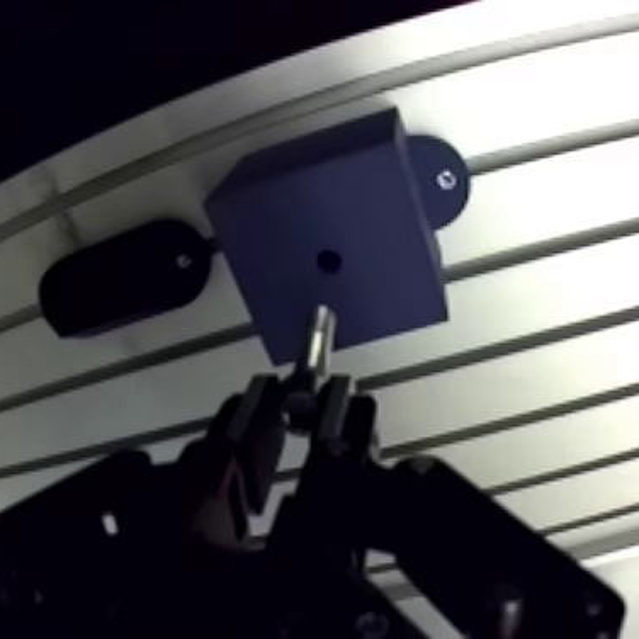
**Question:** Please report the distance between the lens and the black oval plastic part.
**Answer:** 0.301 meters.

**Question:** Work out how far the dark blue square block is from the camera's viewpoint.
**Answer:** 0.232 meters.

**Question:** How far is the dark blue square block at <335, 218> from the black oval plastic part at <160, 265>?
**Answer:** 0.119 meters.

